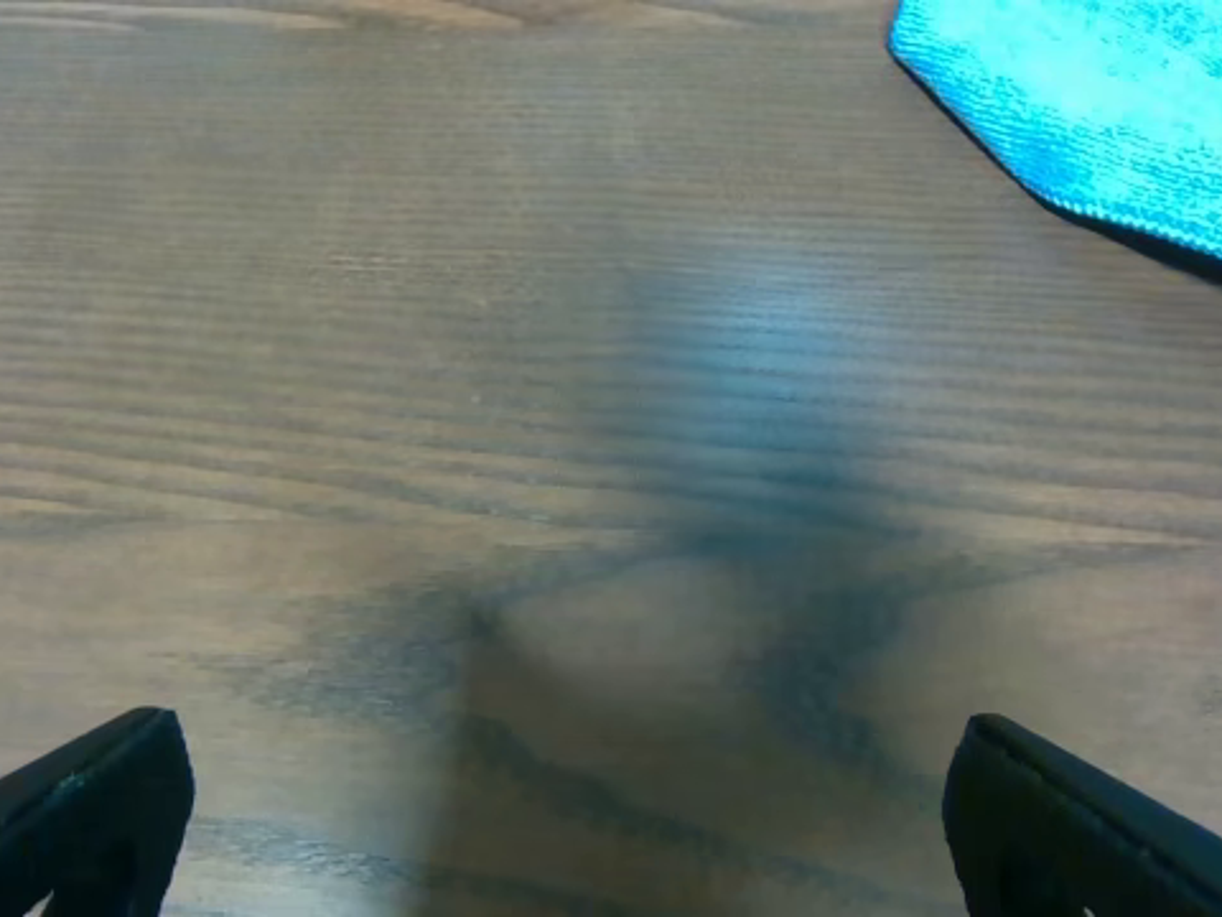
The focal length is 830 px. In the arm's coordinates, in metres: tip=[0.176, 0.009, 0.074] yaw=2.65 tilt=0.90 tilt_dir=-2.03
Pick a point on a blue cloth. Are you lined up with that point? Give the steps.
Blue cloth: at (1167, 113)
Where the gripper would land, going straight down: (570, 799)
Gap right in the image ≈ 0.175 m
Gap up in the image ≈ 0.187 m
Image right, in the arm's axes = (cos(yaw), sin(yaw)) = (cos(2.65), sin(2.65)) = (-0.882, 0.472)
Image up, in the arm's axes = (-sin(yaw), cos(yaw)) = (-0.472, -0.882)
Move = gap right × image right + gap up × image up = 0.175 × (-0.882, 0.472) + 0.187 × (-0.472, -0.882) = (-0.243, -0.082) m
Target = tip + move = (0.176, 0.009) + (-0.243, -0.082) = (-0.067, -0.073) m
Distance to move = √((-0.243)² + (-0.082)²) = 0.256 m
Lined up (within 0.02 m)? 0.256 ≥ 0.02, so no
